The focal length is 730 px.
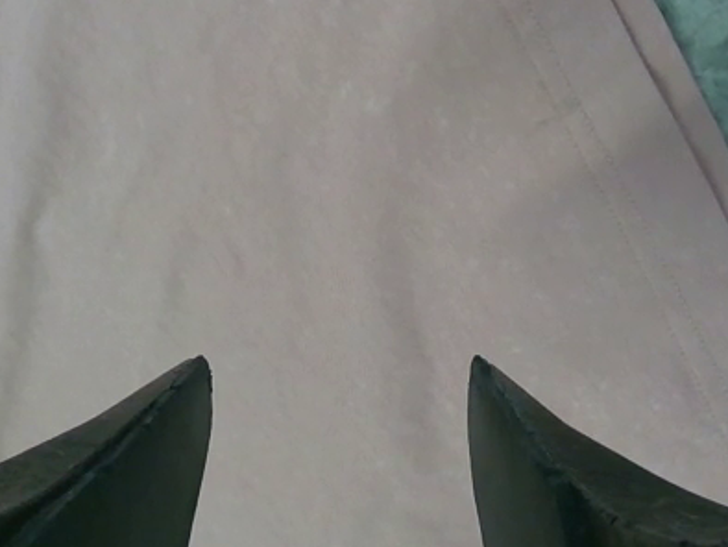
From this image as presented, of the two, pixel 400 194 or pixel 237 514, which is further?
pixel 237 514

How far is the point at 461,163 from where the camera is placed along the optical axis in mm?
228

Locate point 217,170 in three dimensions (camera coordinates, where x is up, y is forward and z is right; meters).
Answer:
(0.036, 0.259, -0.052)

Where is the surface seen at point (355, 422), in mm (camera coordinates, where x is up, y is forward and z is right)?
(-54, 265, -3)

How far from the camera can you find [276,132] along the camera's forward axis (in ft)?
0.81

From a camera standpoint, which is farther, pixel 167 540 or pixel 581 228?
pixel 581 228

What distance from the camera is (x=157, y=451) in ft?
0.36

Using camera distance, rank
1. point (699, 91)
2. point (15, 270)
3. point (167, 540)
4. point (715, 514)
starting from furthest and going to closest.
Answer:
1. point (15, 270)
2. point (699, 91)
3. point (167, 540)
4. point (715, 514)

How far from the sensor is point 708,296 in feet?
0.69

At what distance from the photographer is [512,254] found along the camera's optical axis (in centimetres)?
22.9

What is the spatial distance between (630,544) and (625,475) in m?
0.03

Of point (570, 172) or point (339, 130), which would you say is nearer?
point (570, 172)

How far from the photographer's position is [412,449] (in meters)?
0.26

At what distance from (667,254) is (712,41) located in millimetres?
59

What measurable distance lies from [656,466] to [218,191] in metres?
0.17

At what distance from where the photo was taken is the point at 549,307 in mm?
229

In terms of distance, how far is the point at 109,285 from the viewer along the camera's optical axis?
28.9cm

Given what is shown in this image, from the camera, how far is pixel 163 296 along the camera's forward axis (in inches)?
11.05

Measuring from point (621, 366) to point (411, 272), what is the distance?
0.07 m

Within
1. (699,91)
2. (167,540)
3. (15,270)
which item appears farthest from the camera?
(15,270)

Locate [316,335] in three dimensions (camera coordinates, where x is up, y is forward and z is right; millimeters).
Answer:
(-22, 261, -17)

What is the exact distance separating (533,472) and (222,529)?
0.24m

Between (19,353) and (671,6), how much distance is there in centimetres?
28.4
